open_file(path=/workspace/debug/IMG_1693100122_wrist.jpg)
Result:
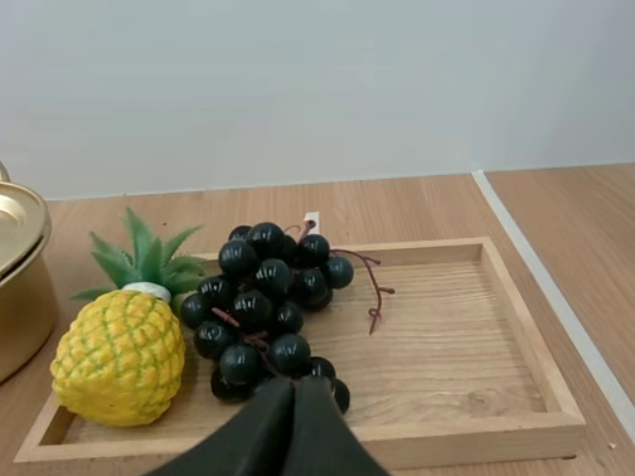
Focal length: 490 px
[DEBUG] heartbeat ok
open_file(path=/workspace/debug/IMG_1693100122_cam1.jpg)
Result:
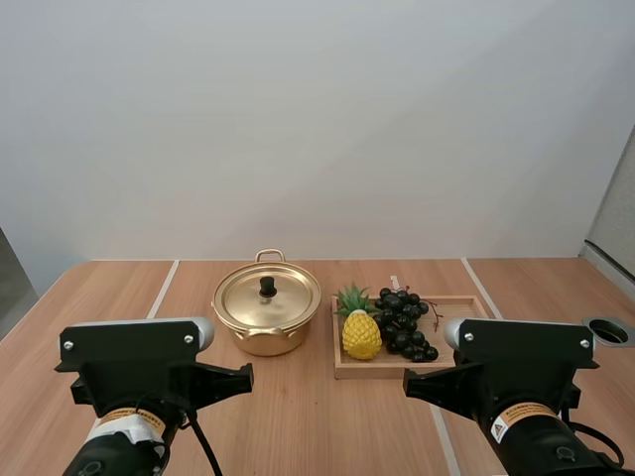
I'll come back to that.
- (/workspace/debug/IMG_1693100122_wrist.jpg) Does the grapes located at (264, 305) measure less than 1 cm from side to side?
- no
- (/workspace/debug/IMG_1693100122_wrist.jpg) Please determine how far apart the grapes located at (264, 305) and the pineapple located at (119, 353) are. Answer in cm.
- around 7.1 cm
